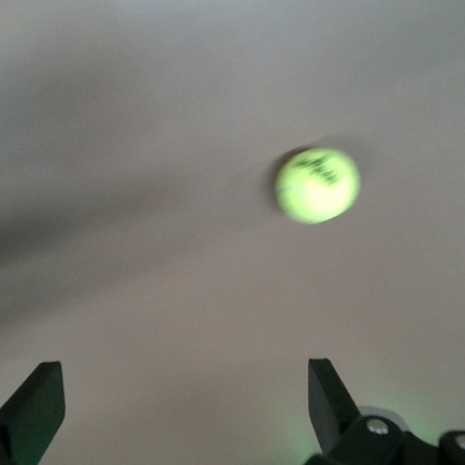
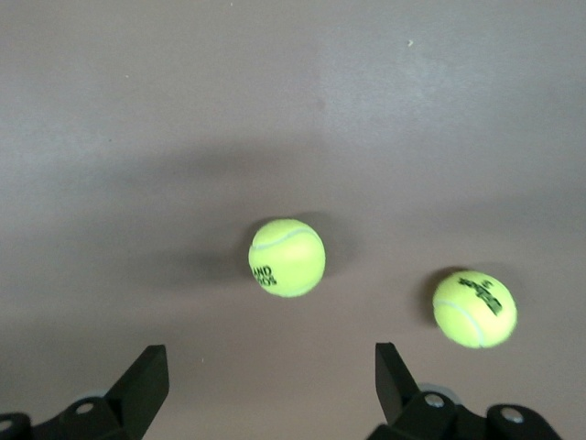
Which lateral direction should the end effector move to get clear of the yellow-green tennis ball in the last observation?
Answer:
left
